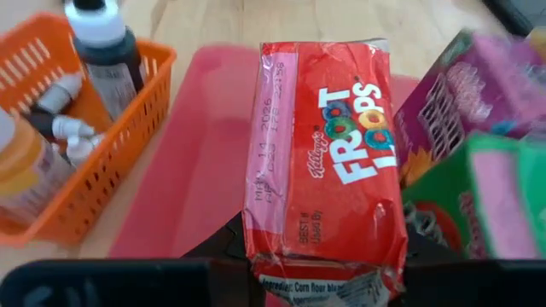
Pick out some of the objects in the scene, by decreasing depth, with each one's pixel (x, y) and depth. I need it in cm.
small white bottle: [66, 89]; 21.9 cm
orange plastic basket: [39, 50]; 20.9 cm
pink tray: [193, 185]; 20.8 cm
small white bottle: [59, 127]; 19.9 cm
small white bottle: [78, 149]; 16.2 cm
dark bottle with white cap: [108, 50]; 16.1 cm
orange bottle: [31, 172]; 12.9 cm
purple box: [490, 83]; 12.8 cm
green box: [486, 199]; 9.0 cm

